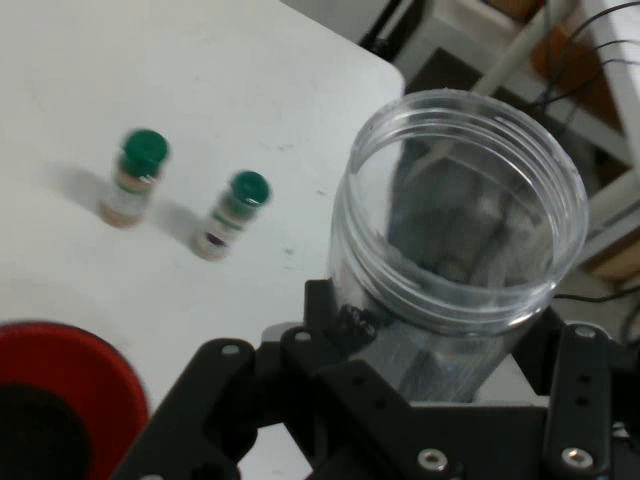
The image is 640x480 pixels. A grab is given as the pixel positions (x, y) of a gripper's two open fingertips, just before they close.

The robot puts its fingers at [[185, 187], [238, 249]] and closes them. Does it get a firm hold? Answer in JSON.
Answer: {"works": false, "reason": "slips"}

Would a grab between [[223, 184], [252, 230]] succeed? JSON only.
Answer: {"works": true}

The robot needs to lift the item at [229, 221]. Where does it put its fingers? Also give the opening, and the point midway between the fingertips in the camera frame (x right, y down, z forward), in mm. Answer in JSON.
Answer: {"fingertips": [[210, 189], [266, 224]], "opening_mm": 58, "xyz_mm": [-72, -29, 532]}

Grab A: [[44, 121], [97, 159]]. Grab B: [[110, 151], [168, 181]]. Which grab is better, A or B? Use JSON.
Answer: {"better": "B", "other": "misses"}

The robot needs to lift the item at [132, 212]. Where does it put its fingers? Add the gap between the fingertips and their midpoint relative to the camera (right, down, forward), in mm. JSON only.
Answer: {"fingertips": [[103, 155], [172, 180]], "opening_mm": 58, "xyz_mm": [-152, -60, 508]}

